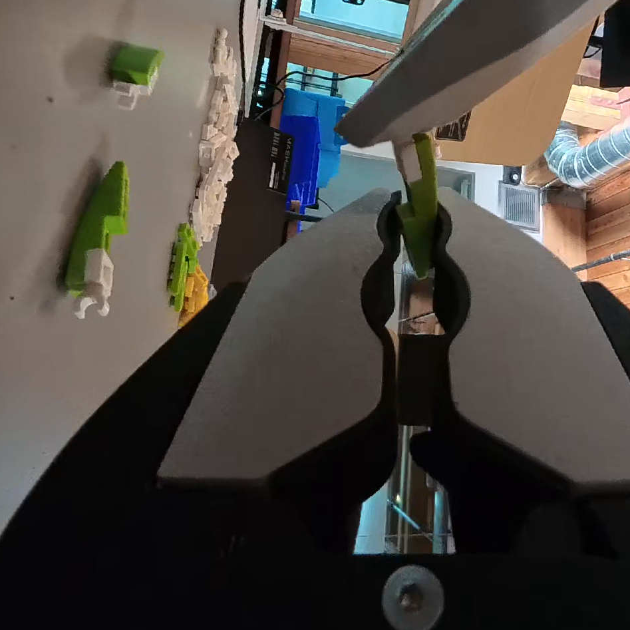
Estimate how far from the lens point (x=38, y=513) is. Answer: 0.07 m
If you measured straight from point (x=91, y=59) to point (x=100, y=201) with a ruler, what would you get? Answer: 0.03 m
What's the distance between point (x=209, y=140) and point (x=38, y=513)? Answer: 0.26 m
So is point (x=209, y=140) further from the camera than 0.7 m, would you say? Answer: no
